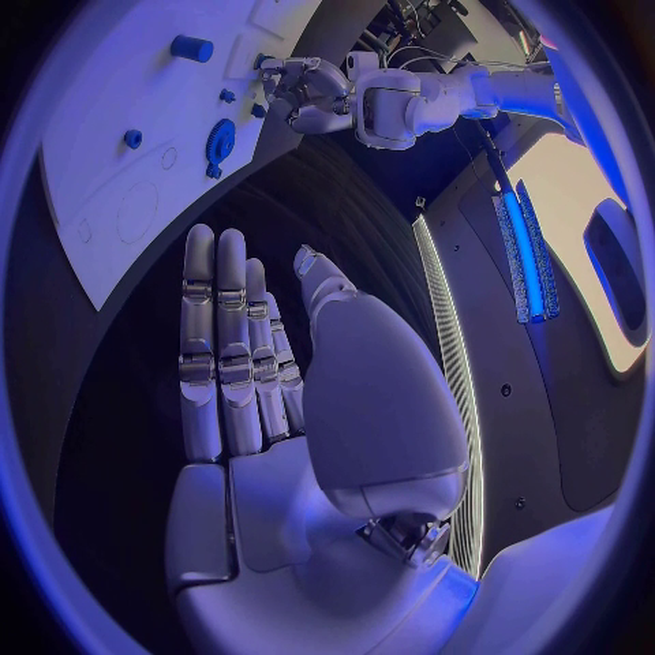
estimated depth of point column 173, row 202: 0.191 metres
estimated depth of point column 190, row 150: 0.162 metres
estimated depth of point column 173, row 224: 0.232 metres
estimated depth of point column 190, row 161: 0.175 metres
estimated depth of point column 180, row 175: 0.173 metres
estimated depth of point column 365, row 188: 1.849 metres
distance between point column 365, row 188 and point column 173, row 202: 2.129 metres
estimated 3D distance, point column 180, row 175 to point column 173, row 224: 0.087 metres
